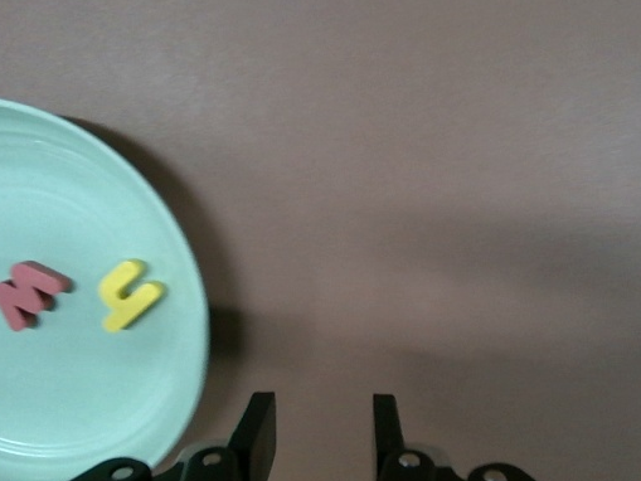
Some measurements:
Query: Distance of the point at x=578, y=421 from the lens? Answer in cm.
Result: 24.4
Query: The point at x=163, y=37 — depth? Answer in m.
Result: 0.231
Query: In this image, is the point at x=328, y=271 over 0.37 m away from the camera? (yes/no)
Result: no
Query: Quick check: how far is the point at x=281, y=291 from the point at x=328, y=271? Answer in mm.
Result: 26
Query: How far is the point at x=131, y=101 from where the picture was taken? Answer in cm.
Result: 23.7
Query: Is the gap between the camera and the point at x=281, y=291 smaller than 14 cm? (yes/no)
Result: no
